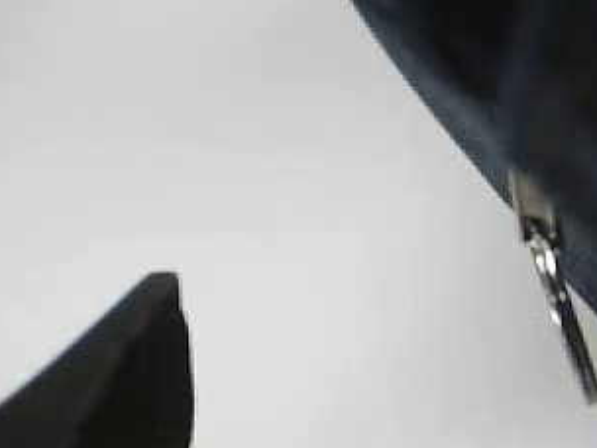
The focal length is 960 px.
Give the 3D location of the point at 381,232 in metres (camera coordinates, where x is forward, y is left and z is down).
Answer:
(0.222, -0.019, 0.002)

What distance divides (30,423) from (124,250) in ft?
0.557

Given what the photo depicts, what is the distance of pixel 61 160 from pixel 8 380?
2.47 inches

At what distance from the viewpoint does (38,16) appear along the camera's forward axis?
1.035 ft

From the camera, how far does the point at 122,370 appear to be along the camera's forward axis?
0.097m

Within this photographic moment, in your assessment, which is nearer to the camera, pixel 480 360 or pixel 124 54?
pixel 480 360

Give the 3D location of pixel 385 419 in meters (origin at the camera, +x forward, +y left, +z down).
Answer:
(0.203, -0.018, 0.040)

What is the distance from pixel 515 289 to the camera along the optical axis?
201 millimetres

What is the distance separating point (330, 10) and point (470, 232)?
8.2cm

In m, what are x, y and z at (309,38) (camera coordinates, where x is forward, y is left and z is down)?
(0.258, -0.003, -0.050)

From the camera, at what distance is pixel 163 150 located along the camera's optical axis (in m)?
0.265

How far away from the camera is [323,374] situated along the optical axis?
0.704 ft

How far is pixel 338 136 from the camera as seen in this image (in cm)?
23.9

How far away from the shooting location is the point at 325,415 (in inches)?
8.28

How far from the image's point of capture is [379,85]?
0.786 feet

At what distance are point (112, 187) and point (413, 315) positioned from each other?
99mm

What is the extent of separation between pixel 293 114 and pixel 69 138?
0.239ft

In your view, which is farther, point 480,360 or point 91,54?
point 91,54

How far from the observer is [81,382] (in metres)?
0.094

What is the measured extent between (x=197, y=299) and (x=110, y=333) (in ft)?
0.446
